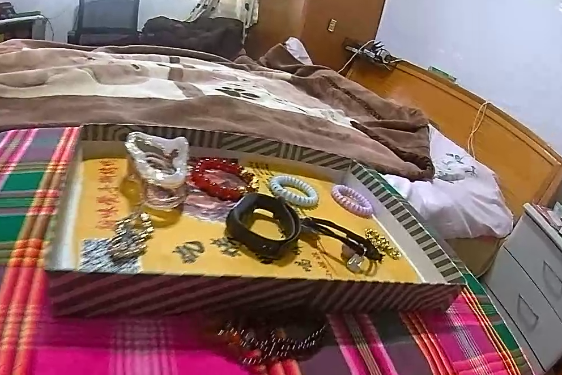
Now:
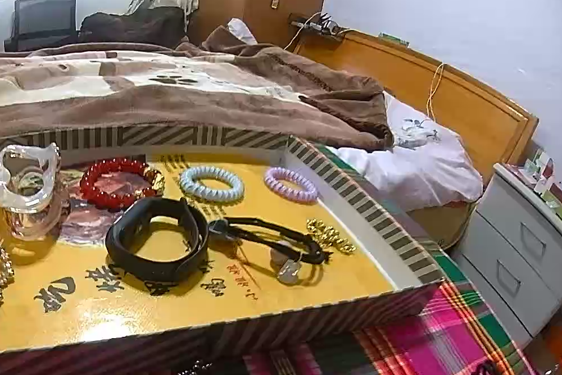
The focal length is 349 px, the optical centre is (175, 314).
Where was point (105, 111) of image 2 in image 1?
[182, 114]
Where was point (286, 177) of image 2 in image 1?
[349, 193]
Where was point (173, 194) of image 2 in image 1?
[268, 194]
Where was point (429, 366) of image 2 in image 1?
[452, 348]
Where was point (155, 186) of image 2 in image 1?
[253, 185]
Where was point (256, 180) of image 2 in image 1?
[325, 193]
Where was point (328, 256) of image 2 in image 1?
[381, 257]
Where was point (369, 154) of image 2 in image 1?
[412, 182]
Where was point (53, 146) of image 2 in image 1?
[182, 139]
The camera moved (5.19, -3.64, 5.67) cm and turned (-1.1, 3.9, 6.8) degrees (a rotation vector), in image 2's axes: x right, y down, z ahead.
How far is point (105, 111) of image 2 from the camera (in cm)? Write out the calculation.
Same point in image 1: (182, 114)
Lens distortion: too large to triangulate
Depth ~ 54.0 cm
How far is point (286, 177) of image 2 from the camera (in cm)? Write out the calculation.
Same point in image 1: (349, 193)
Lens distortion: too large to triangulate
Depth ~ 30.9 cm
